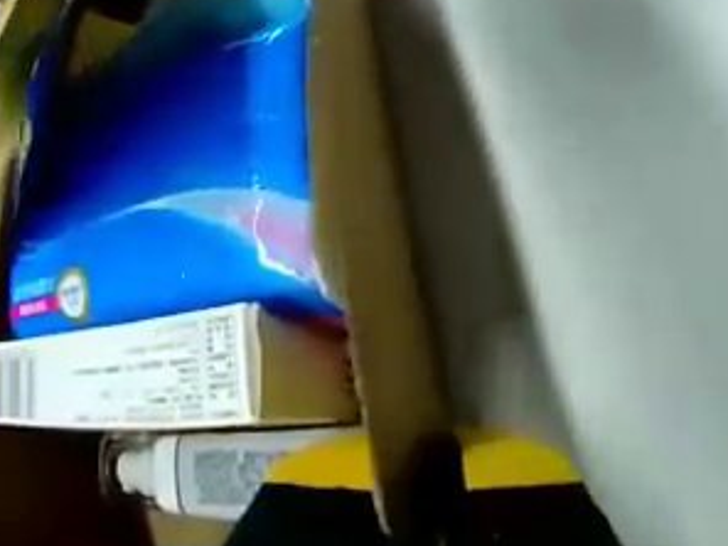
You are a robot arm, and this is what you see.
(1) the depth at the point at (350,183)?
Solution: 117 mm.
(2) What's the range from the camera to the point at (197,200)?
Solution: 142 mm.
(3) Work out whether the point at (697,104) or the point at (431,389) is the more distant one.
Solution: The point at (697,104).
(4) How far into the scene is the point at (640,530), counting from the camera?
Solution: 130 mm.
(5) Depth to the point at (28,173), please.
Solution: 176 mm.
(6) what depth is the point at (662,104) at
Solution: 162 mm.
